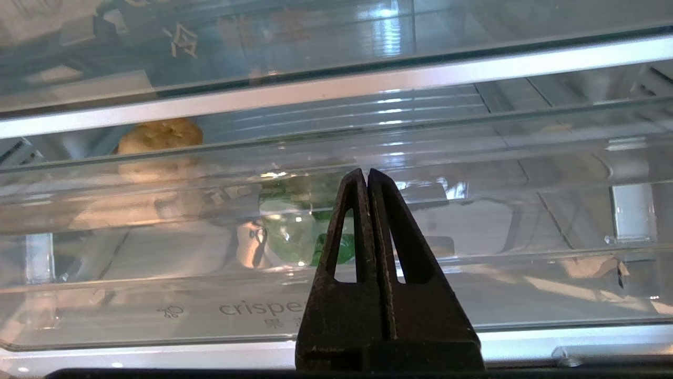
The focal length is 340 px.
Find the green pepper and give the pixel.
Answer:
(286,226)

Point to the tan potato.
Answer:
(160, 135)

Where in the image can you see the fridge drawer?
[157,310]

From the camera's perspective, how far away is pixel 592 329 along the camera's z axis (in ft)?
0.734
